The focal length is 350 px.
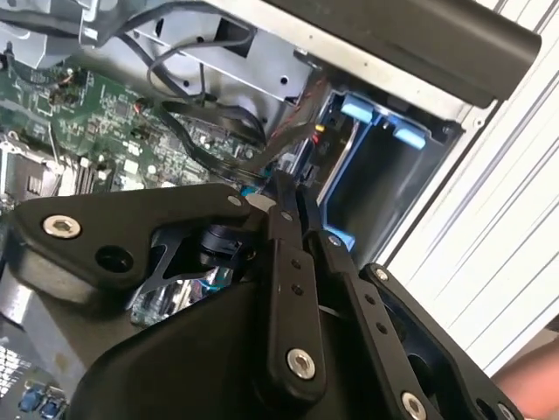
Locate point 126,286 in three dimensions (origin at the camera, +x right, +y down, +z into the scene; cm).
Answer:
(-3.0, 1.5, 6.7)

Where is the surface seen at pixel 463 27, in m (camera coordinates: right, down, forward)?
(0.081, -0.079, 0.151)

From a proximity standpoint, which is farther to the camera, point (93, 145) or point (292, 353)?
point (93, 145)

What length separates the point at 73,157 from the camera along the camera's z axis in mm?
359

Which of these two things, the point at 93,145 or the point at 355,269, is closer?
the point at 355,269

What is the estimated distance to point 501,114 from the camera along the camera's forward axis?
1.029ft

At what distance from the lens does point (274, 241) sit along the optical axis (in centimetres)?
10.3

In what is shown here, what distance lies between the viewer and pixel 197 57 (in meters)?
0.233

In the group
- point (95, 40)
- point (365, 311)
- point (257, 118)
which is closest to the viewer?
point (365, 311)

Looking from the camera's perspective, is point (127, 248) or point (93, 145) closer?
point (127, 248)

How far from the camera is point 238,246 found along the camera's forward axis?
11.5 centimetres

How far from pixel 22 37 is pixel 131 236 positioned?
249 mm

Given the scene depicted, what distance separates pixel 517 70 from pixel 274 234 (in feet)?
0.444

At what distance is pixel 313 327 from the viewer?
0.075m

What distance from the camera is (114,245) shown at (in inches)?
2.87

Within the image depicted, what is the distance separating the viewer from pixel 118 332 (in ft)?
0.218

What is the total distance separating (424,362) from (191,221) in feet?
0.252

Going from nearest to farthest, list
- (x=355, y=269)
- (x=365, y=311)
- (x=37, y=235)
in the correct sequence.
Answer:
(x=37, y=235)
(x=365, y=311)
(x=355, y=269)

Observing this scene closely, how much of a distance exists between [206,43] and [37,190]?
0.284m

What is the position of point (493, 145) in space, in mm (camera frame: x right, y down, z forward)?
(205, -60, 326)

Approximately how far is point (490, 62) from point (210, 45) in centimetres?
16.2

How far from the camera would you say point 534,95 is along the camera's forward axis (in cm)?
30.4

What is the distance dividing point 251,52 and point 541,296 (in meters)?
0.408
